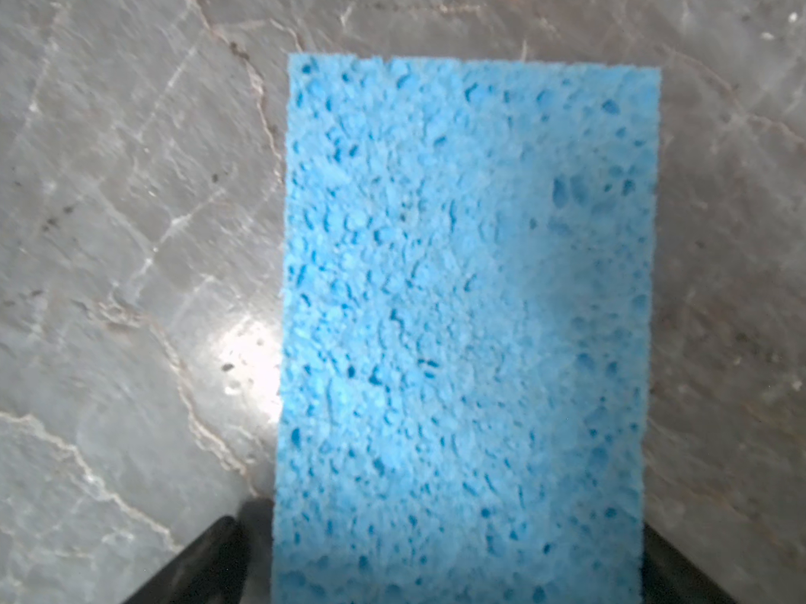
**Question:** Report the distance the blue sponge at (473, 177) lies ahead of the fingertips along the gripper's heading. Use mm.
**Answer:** 24 mm from the fingertips.

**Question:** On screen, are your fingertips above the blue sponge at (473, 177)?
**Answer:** No.

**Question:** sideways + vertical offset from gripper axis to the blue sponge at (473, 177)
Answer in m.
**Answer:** The gripper should go 0.010 m to the right and 0.073 m up.

